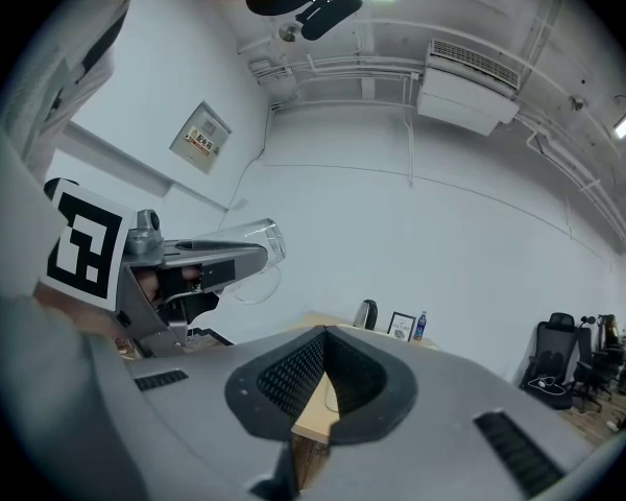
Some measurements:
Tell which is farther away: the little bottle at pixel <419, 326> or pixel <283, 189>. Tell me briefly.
The farther one is pixel <283, 189>.
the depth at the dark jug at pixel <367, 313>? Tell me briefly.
3.2 feet from the camera.
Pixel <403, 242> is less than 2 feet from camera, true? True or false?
false
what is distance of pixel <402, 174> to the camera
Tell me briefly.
4.2 feet from the camera.
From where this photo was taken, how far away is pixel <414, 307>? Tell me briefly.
About 3.6 feet.
